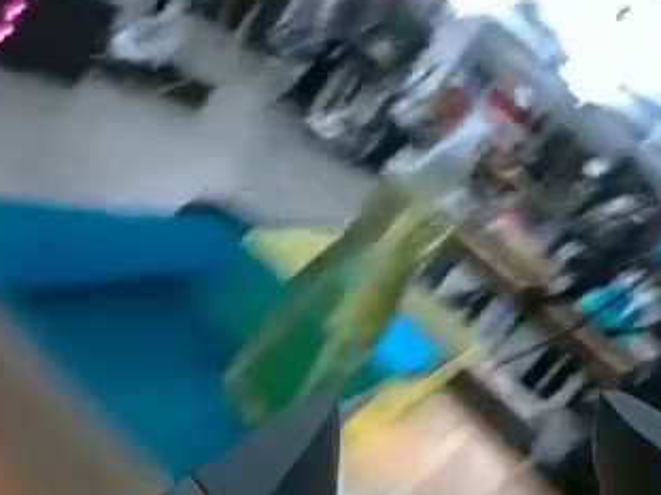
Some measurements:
Question: Who's farther from the camera here, the point at (192,37) or the point at (77,323)?
Answer: The point at (192,37)

Question: Who's farther from the camera here, the point at (79,406) or the point at (168,7)?
Answer: The point at (168,7)

Question: Who's farther from the camera here, the point at (638,313) or the point at (649,64)?
Answer: The point at (649,64)

Question: Please tell me the depth of the point at (245,20) as seen from the camera. Round it.
Answer: 542 cm

